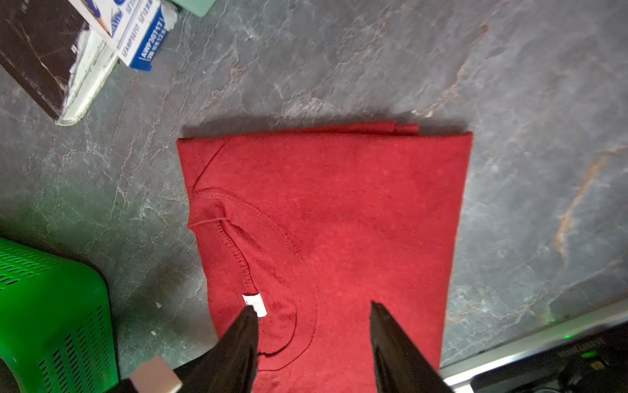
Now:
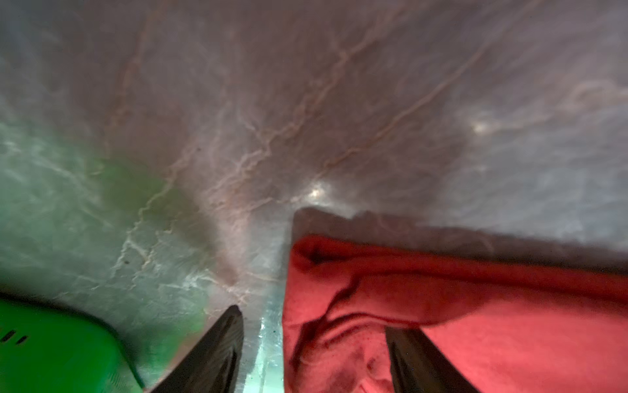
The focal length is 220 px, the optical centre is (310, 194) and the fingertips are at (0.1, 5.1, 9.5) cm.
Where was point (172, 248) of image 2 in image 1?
[133, 187]
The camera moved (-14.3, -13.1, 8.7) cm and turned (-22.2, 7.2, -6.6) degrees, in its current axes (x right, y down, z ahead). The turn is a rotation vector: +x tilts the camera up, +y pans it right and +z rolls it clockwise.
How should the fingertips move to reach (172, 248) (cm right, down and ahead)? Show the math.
Match in image 1: (133, 187)
Lens distortion: small
Corrected for the turn = (133, 187) rotated by (22.2, -7.2, 6.6) degrees = (63, 60)
Shift in y = 60 − 248 = -188 px
Pixels from centre = 60 − 194 = -134 px
Depth = (focal length × move down − pixels from centre × move ahead) ÷ shift = (220 × (-13.1) − (-134) × 8.7) ÷ (-188) = (-2882 − (-1165.8)) ÷ (-188) = -1716.2 ÷ (-188) = 9.1 cm
Right of the camera = (x − centre x) × depth ÷ focal length = (172 − 310) × 9.1 ÷ 220 = -5.7 cm
Down from the camera = (y − centre y) × depth ÷ focal length = (248 − 194) × 9.1 ÷ 220 = 2.2 cm
Offset = (right, down, depth) − fingertips = (-5.7, 2.2, 9.1) − (0.1, 5.1, 9.5) = (-5.8, -2.9, -0.4) cm
Is that point where the fingertips would close? no
